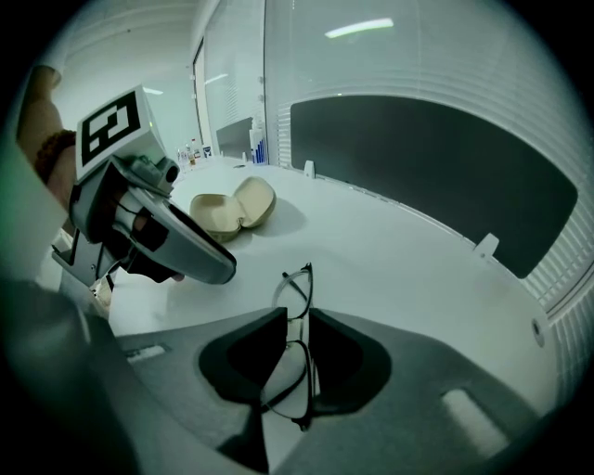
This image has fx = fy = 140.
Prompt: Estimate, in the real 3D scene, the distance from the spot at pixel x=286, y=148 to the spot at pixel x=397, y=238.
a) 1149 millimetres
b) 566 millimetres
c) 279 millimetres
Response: b)

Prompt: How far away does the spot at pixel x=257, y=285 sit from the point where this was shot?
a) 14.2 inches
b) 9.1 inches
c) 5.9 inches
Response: c)

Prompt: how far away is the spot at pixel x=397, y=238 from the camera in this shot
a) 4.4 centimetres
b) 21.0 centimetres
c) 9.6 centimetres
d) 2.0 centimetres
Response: b)

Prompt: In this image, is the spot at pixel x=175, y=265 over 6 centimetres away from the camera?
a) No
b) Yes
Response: b)

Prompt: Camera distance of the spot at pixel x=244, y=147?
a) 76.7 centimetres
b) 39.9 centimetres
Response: a)

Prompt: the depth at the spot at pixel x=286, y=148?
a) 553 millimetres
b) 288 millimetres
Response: a)

